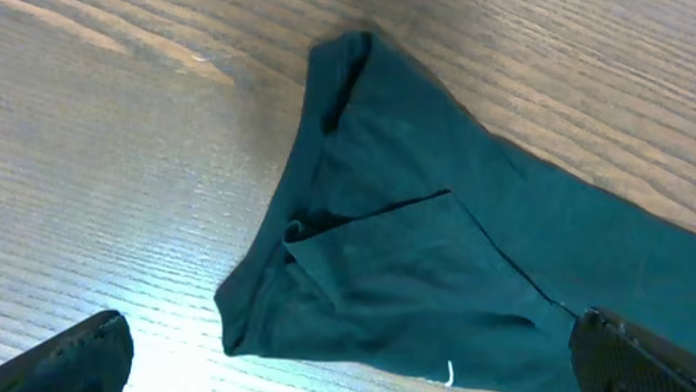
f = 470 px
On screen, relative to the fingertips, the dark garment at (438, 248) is higher.
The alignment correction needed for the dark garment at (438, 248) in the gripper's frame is 5 cm to the right and 10 cm down.
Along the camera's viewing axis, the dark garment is 29 cm out.
